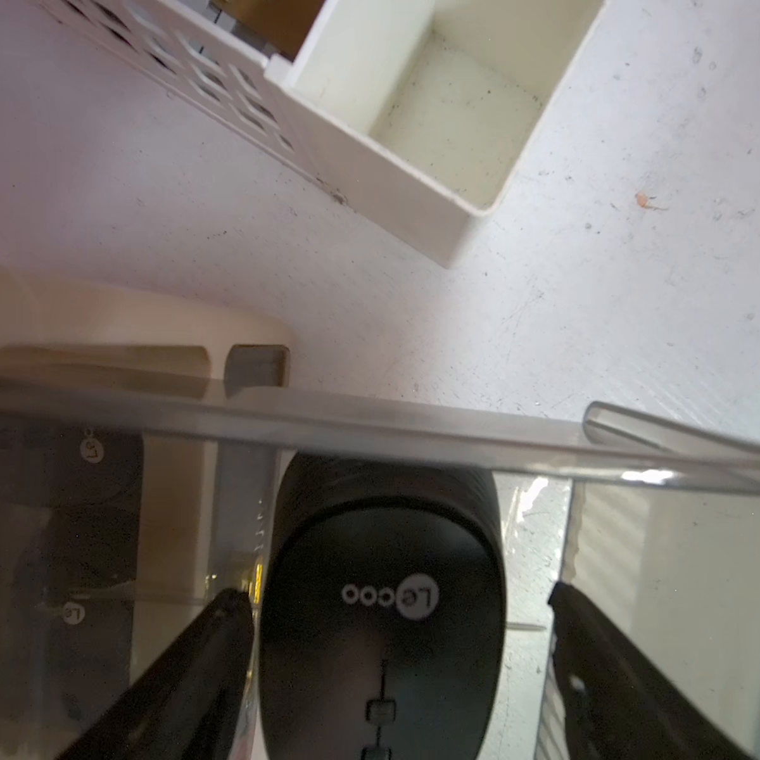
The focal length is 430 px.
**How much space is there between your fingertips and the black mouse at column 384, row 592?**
Around 0.009 m.

